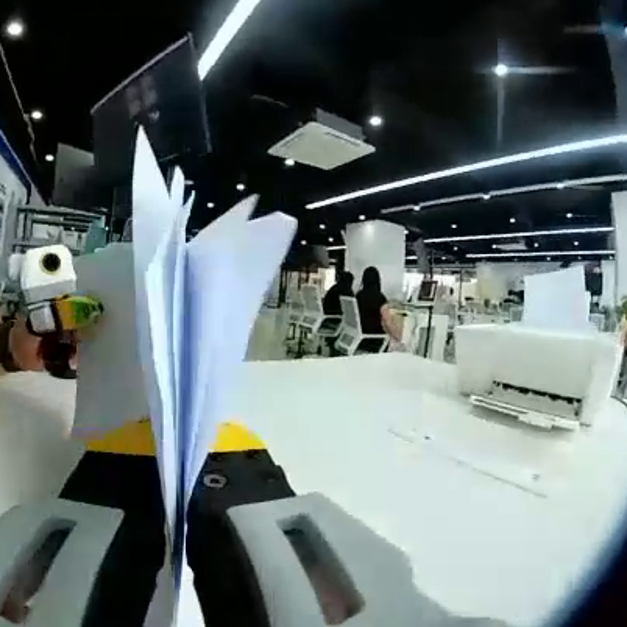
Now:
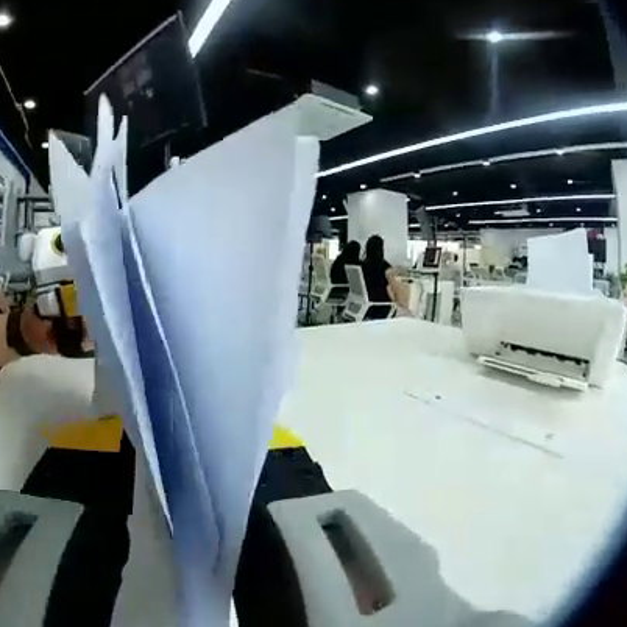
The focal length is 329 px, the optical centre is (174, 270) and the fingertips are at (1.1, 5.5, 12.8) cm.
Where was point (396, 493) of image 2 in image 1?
[375, 518]
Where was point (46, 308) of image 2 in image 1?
[40, 323]
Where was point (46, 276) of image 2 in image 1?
[36, 294]
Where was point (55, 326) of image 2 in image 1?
[44, 343]
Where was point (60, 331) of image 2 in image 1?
[48, 348]
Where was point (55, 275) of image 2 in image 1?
[47, 293]
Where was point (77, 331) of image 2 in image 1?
[68, 347]
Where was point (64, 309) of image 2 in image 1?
[61, 325]
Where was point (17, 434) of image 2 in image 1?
[4, 449]
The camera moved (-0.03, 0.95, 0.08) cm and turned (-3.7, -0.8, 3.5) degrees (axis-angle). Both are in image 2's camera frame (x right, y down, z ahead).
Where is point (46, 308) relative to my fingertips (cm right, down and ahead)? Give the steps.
In image 1: (40, 323)
Lens distortion: small
Without the rotation = (40, 323) rotated by (3.7, 0.8, -3.5) degrees = (49, 309)
Disparity in x = 49 − 46 = 3 px, too small to triangulate
Estimated depth ≈ 30.3 cm
Right of the camera ≈ -12.6 cm
Down from the camera ≈ 3.7 cm
From the fingertips = (right, down, depth) − fingertips = (-12.6, 3.7, 30.3) − (1.1, 5.5, 12.8) = (-13.7, -1.8, 17.5) cm
Between the fingers? no
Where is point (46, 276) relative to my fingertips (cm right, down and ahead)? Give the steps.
In image 1: (36, 294)
Lens distortion: small
Without the rotation = (36, 294) rotated by (3.7, 0.8, -3.5) degrees = (43, 281)
Disparity in y = 281 − 276 = 5 px, too small to triangulate
Estimated depth ≈ 34.0 cm
Right of the camera ≈ -14.0 cm
Down from the camera ≈ 0.7 cm
From the fingertips = (right, down, depth) − fingertips = (-14.0, 0.7, 34.0) − (1.1, 5.5, 12.8) = (-15.1, -4.8, 21.2) cm
Between the fingers? no
